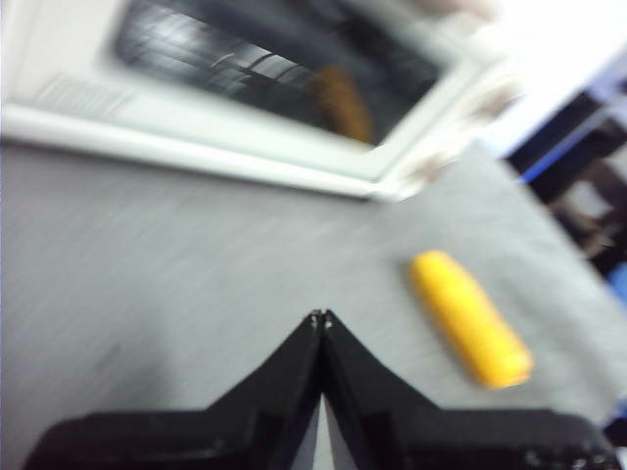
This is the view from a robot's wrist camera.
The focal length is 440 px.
Is the point at <283, 214> less than 23cm from the camera?
No.

Can you tell me whether the point at <143, 54> or the point at <346, 218> is closer to the camera? Tell me briefly.
The closer one is the point at <143, 54>.

Guess how far the point at <473, 164> is from the lens. (in cm) Tell me briefly.
I'd estimate 81.8cm.

I need to know which of the point at <602, 418> and the point at <431, 274> is farther from the camera. Tell me briefly.
It's the point at <602, 418>.

Give an estimate of the distance between the point at <283, 214> and the point at <345, 302>. (in cm) Tell me briefly.
About 8.7cm apart.

